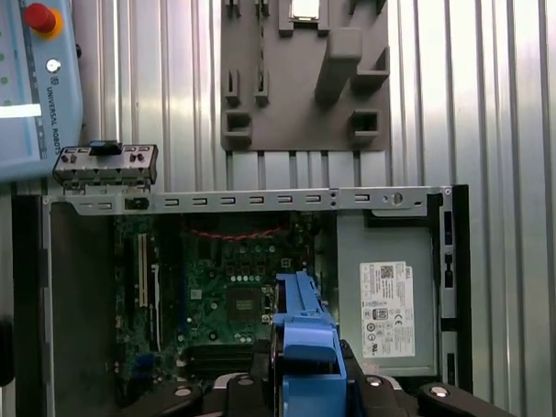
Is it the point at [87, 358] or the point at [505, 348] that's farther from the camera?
the point at [505, 348]
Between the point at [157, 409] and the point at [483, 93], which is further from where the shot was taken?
the point at [483, 93]
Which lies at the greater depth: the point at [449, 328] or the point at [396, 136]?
the point at [396, 136]
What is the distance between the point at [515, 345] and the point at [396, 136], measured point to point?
299 millimetres
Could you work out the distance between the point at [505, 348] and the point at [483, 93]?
320 millimetres
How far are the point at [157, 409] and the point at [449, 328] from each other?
254 millimetres
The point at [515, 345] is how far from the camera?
442 millimetres
